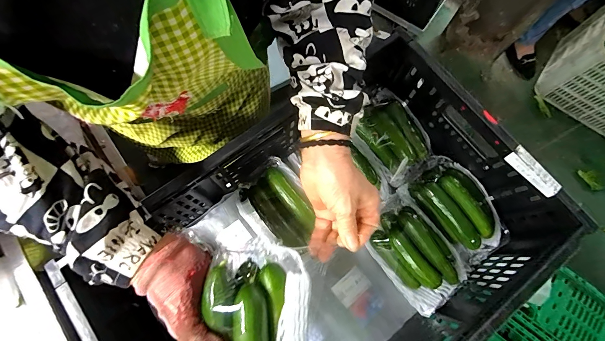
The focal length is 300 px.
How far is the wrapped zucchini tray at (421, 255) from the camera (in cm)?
47.9
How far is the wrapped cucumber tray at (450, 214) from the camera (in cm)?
51.5
